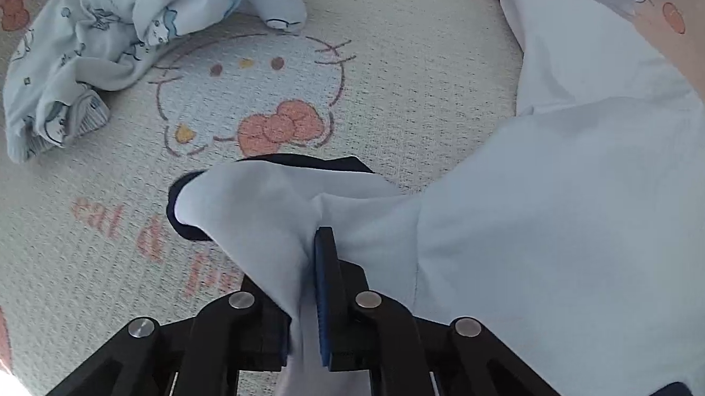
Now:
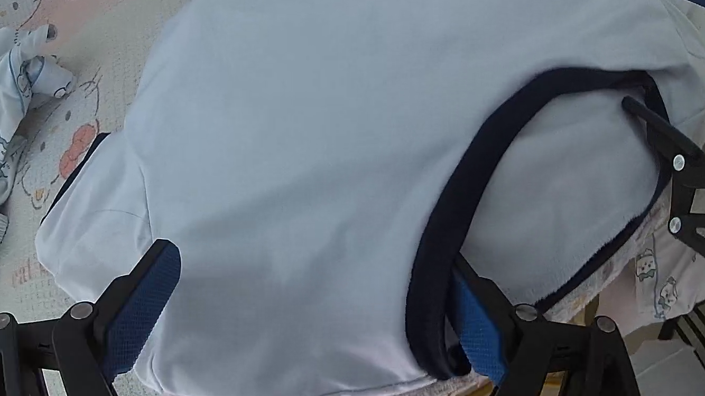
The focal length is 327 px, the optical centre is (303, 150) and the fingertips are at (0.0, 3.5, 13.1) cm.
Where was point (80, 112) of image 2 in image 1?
[302, 78]
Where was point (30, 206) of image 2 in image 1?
[158, 136]
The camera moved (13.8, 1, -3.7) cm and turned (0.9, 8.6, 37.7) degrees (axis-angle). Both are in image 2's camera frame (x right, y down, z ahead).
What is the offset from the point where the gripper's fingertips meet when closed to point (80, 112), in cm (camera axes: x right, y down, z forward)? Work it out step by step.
Match in image 1: (302, 78)
Lens distortion: too large to triangulate
Depth by eye ~ 23.3 cm
Right of the camera ~ -19.3 cm
Down from the camera ~ -3.3 cm
From the fingertips = (right, down, depth) - fingertips = (-19.3, -3.3, 23.3) - (0.0, 3.5, 13.1) = (-19.3, -6.8, 10.2) cm
Would the fingertips close on that exact spot? no
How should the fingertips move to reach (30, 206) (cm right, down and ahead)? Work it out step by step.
Match in image 1: (158, 136)
Lens distortion: too large to triangulate
Depth by eye ~ 20.5 cm
Right of the camera ~ -23.6 cm
Down from the camera ~ 4.8 cm
From the fingertips = (right, down, depth) - fingertips = (-23.6, 4.8, 20.5) - (0.0, 3.5, 13.1) = (-23.6, 1.3, 7.4) cm
Would the fingertips close on that exact spot? no
